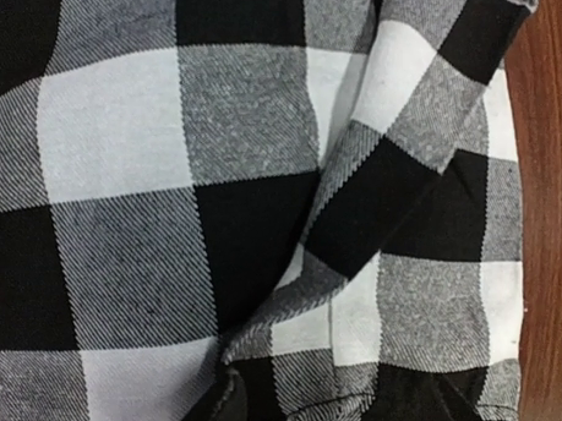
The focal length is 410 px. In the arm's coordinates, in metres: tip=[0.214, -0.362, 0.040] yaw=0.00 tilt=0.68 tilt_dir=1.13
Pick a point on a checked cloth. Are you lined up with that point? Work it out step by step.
Checked cloth: at (222, 148)
Where the gripper would land, going straight down: (312, 374)
Error right in the image ≈ -0.027 m
Error up in the image ≈ 0.062 m
Image right, in the arm's axes = (cos(yaw), sin(yaw)) = (cos(0.00), sin(0.00)) = (1.000, 0.000)
Image up, in the arm's axes = (-sin(yaw), cos(yaw)) = (0.000, 1.000)
Move = error right × image right + error up × image up = -0.027 × (1.000, 0.000) + 0.062 × (0.000, 1.000) = (-0.027, 0.062) m
Target = tip + move = (0.214, -0.362) + (-0.027, 0.062) = (0.187, -0.300) m
Length of the move = √((-0.027)² + 0.062²) = 0.068 m
Lined up (within 0.02 m)? 0.068 ≥ 0.02, so no
